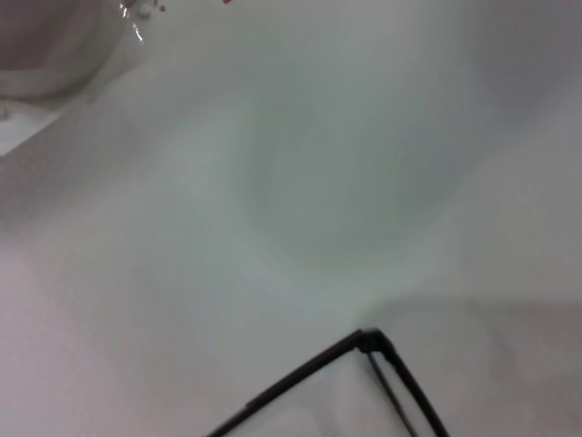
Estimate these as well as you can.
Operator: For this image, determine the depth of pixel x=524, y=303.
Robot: 9.0 inches
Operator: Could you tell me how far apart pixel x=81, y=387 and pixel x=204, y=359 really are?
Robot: 1.9 inches
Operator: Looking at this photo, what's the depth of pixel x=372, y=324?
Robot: 8.8 inches
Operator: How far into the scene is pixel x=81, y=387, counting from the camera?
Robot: 8.4 inches
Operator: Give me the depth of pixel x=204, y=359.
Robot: 8.5 inches
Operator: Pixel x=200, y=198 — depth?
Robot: 8.7 inches
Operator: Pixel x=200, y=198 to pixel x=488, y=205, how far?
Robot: 4.6 inches
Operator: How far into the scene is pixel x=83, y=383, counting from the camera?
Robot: 8.4 inches
